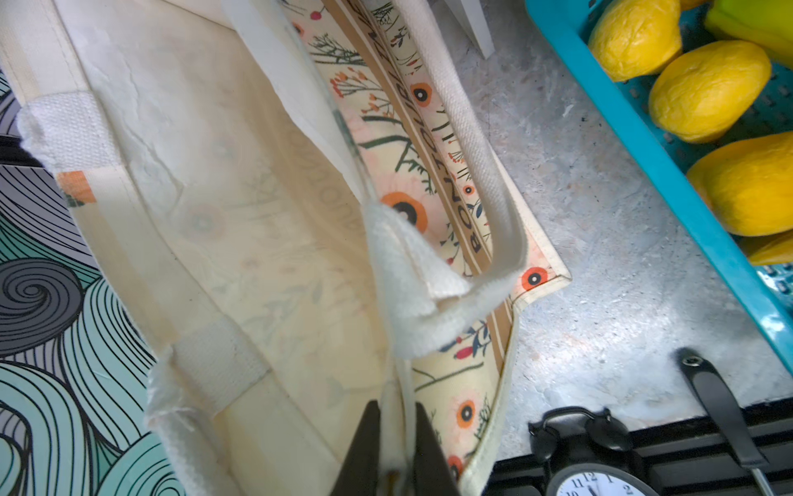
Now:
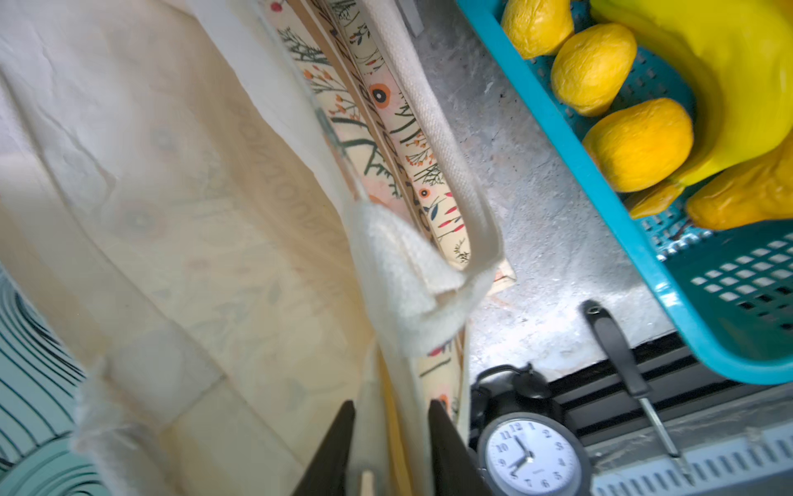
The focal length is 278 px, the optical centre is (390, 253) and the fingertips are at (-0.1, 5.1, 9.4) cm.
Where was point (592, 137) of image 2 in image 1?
[703, 172]
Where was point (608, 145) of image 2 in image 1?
[728, 186]
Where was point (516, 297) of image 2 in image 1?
[593, 337]
